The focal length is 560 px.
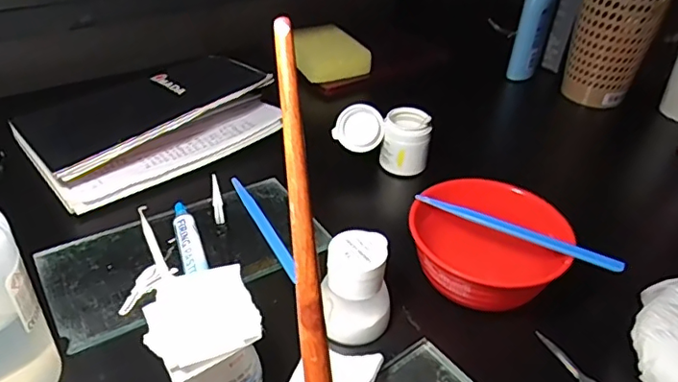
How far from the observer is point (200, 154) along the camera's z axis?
0.514 metres

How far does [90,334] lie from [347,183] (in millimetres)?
267

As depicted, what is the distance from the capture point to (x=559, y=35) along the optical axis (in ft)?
2.288

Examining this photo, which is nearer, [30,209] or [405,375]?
[405,375]

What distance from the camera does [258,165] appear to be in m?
0.513

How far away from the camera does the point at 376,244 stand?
1.150ft

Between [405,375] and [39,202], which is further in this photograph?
[39,202]

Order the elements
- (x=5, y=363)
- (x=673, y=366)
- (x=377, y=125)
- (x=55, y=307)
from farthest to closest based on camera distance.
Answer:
(x=377, y=125)
(x=55, y=307)
(x=673, y=366)
(x=5, y=363)

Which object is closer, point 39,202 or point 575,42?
point 39,202

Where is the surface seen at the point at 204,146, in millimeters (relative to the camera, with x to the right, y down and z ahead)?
(-126, -42, 521)

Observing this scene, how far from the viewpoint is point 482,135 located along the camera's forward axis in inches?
31.24

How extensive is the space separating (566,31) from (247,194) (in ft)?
1.510

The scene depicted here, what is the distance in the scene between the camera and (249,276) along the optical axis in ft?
1.344

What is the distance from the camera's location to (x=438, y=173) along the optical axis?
847 millimetres

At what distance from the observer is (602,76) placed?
62.5 centimetres

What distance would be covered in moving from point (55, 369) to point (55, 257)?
10.3 centimetres

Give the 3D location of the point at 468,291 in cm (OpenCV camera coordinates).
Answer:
(8.4, 6.5, 36.1)

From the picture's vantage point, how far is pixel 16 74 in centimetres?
58.8

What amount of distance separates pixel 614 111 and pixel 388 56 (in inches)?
12.64

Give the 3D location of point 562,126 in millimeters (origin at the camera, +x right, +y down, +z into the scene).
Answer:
(277, -80, 692)

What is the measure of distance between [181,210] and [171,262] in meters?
0.052

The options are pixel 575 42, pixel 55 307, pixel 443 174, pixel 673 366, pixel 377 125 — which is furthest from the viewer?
pixel 443 174

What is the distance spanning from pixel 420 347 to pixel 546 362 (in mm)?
87
